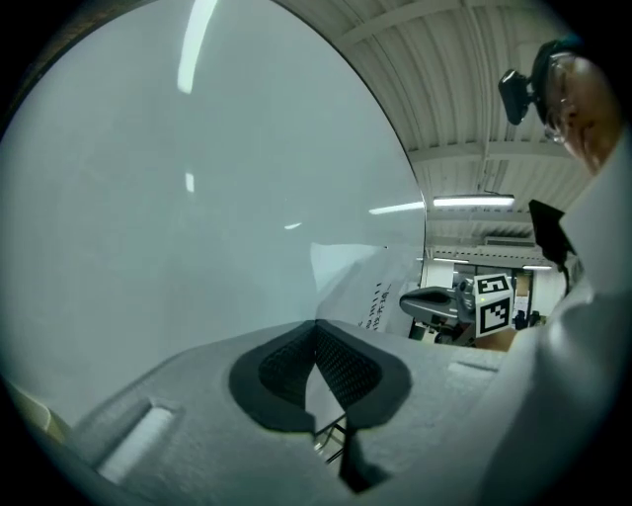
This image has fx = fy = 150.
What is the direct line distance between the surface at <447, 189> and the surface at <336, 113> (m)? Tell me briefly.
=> 2.89 m
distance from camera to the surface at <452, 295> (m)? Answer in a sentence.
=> It's roughly 0.22 m from the lens.
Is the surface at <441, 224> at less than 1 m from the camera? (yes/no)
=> no
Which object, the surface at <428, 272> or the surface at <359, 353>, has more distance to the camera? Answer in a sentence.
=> I'd go with the surface at <428, 272>.
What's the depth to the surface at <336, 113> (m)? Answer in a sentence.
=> The depth is 0.15 m.
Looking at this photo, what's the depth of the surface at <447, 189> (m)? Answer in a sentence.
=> It's roughly 1.89 m from the lens.
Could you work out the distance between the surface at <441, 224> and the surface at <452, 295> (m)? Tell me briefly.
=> Somewhere around 3.94 m.
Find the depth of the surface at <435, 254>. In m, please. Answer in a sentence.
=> That's 4.47 m.
